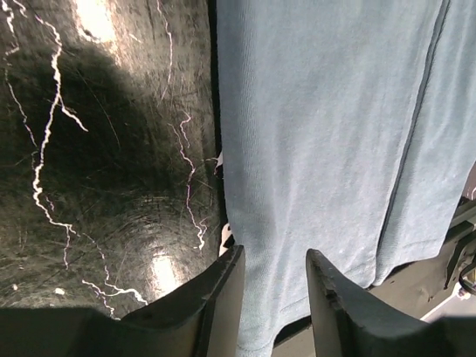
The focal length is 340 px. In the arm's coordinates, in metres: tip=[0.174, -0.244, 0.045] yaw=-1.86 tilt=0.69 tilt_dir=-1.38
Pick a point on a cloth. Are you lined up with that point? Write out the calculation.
Cloth: pixel (359, 104)
Where the gripper would land if lowered vertically: (246, 230)
Error right in the image ≈ 0.074 m
Error up in the image ≈ 0.049 m
Image right, in the arm's axes = (cos(yaw), sin(yaw)) = (cos(-1.86), sin(-1.86)) = (-0.285, -0.958)
Image up, in the arm's axes = (-sin(yaw), cos(yaw)) = (0.958, -0.285)
Move = error right × image right + error up × image up = 0.074 × (-0.285, -0.958) + 0.049 × (0.958, -0.285) = (0.026, -0.085) m
New position = tip + move = (0.174, -0.244) + (0.026, -0.085) = (0.200, -0.329) m
Length of the move = √(0.026² + (-0.085)²) = 0.089 m
Lined up (within 0.02 m)? 0.089 ≥ 0.02, so no
